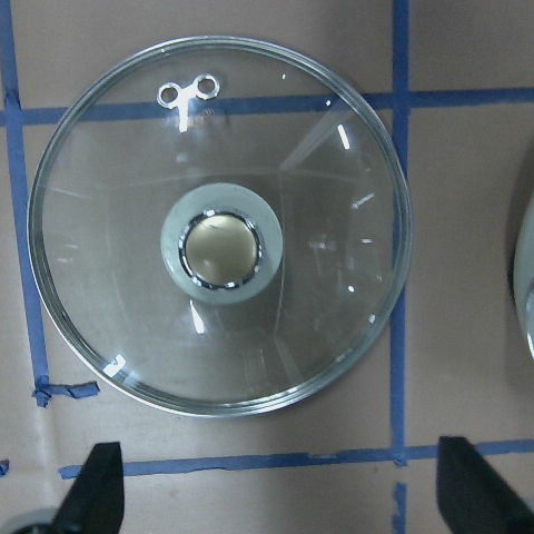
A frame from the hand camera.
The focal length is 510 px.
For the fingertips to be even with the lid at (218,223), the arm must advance 4.5 inches.
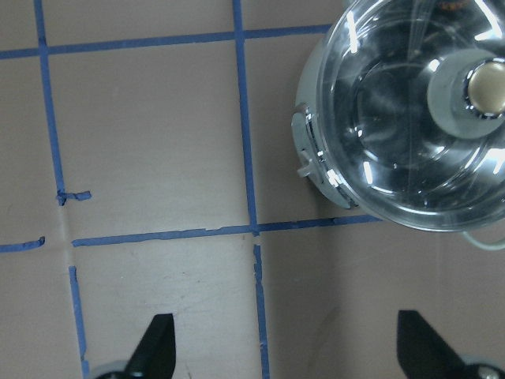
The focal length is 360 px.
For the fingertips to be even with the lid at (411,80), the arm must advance 10.0 inches.
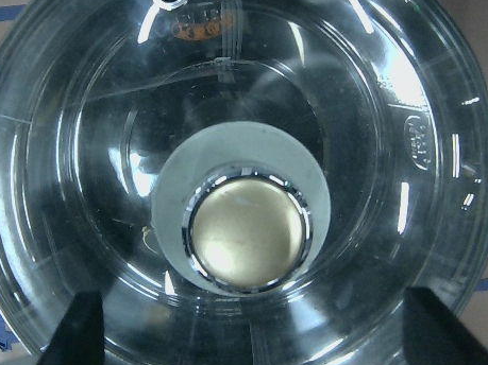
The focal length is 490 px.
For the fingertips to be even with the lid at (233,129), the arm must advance 1.2 inches.
